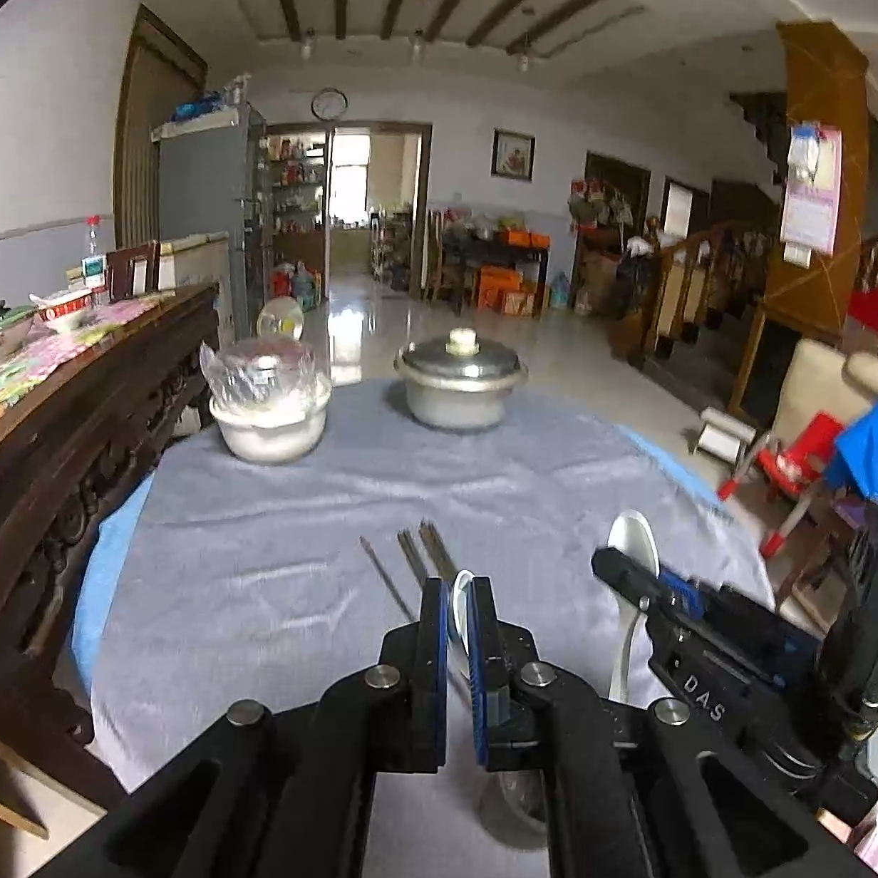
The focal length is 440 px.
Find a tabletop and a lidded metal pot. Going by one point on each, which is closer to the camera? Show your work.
Tabletop: pixel (279, 545), depth ≈ 45.0 cm
Lidded metal pot: pixel (461, 388), depth ≈ 62.2 cm
Comparison: 45.0 < 62.2
Answer: tabletop
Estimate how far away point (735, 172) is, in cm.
370.2
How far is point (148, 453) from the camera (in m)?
0.565
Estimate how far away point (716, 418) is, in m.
1.866
